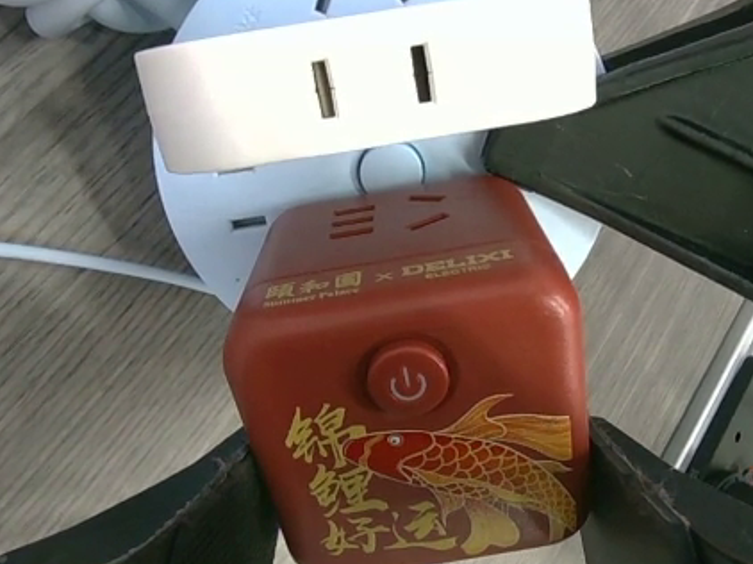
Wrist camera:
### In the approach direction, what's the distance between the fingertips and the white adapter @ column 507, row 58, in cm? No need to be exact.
2 cm

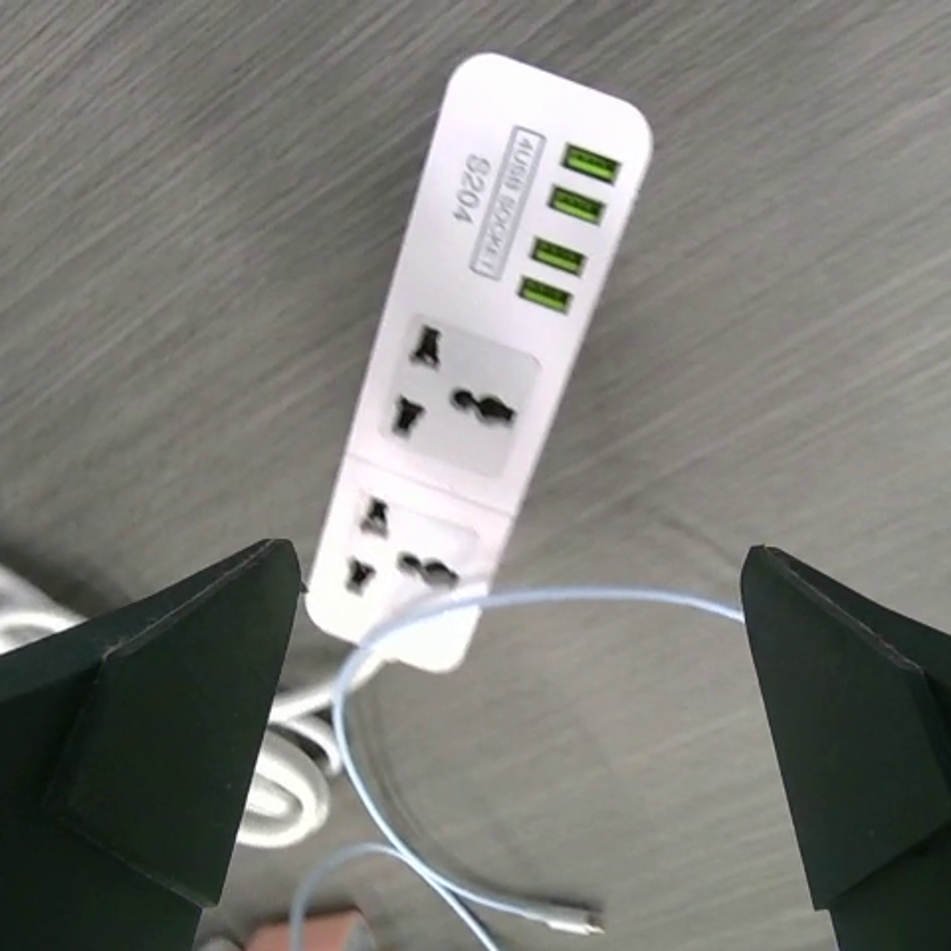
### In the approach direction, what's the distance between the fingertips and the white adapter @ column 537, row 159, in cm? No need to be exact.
9 cm

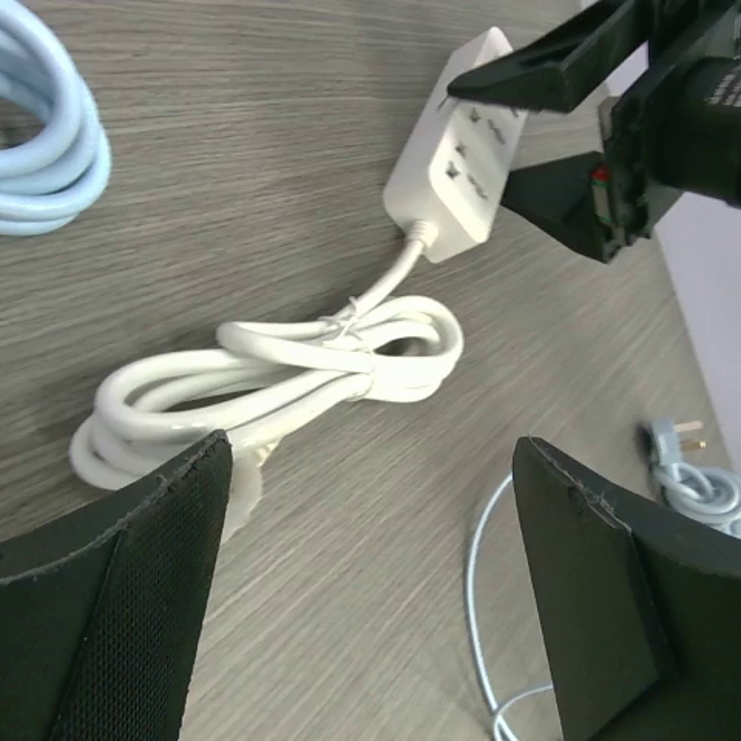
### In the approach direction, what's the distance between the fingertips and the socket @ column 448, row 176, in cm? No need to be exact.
18 cm

